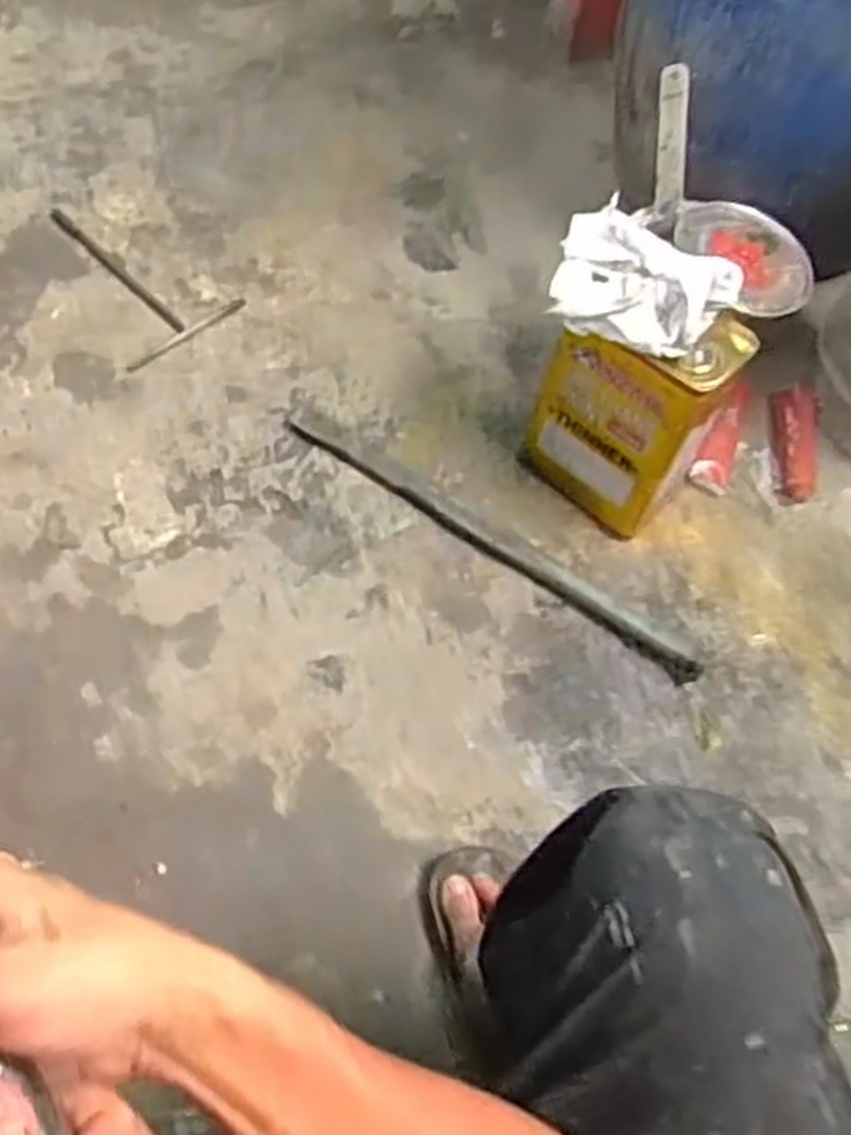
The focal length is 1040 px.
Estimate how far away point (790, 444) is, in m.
1.300
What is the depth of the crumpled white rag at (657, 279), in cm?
106.0
